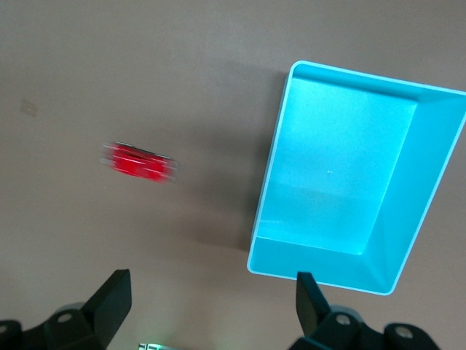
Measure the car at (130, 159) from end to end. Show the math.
Physical size ≈ 13.4 cm
Edge pixels: (103, 151), (175, 174)
Size in pixels = sqrt((175 - 103)^2 + (174 - 151)^2) = 76 px
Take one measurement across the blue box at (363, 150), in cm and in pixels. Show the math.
Physical size ≈ 32.3 cm
Edge pixels: (337, 285), (378, 76)
Size in pixels = sqrt((378 - 337)^2 + (285 - 76)^2) = 213 px
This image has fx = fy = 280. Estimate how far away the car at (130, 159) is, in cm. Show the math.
Depth = focal length * physical size / size in pixels = 280 * 13.4 / 76 = 49.4 cm
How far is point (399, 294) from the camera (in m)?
0.567
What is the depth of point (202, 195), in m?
0.520
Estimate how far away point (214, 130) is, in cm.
48.5
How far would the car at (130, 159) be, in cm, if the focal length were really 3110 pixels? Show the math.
Depth = focal length * physical size / size in pixels = 3110 * 13.4 / 76 = 548.3 cm
